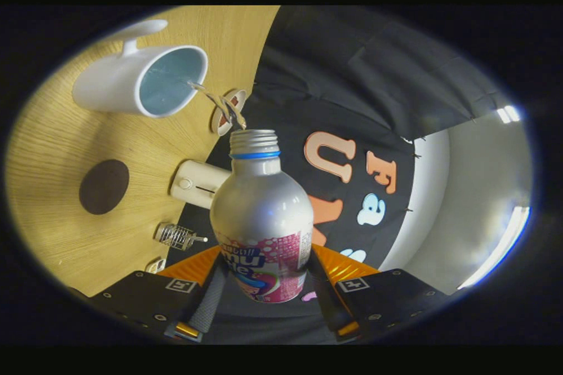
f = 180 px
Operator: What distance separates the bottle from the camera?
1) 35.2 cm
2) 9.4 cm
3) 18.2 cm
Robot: 2) 9.4 cm
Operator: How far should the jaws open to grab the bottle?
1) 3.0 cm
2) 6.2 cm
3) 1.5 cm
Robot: 2) 6.2 cm
